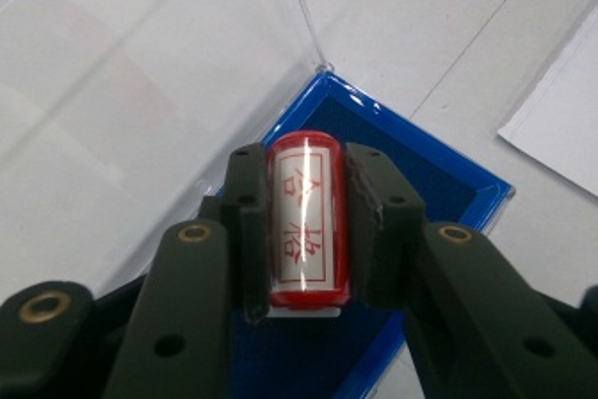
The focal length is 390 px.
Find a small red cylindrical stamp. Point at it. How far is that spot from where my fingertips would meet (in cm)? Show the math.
Where the fingertips would meet: at (294, 197), depth ≈ 10.8 cm
Small red cylindrical stamp: at (305, 155), depth ≈ 10.6 cm
Ahead = object depth - fingertip depth = 10.6 - 10.8 = -0.2 cm
Right of the fingertips ≈ 0.3 cm
Down from the fingertips ≈ -1.1 cm
Straight-line distance = sqrt(ahead^2 + right^2 + down^2) = sqrt((-0.2)^2 + 0.3^2 + (-1.1)^2) = 1.2 cm
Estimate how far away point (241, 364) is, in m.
0.128
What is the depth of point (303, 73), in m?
0.171
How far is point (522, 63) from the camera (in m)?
0.164
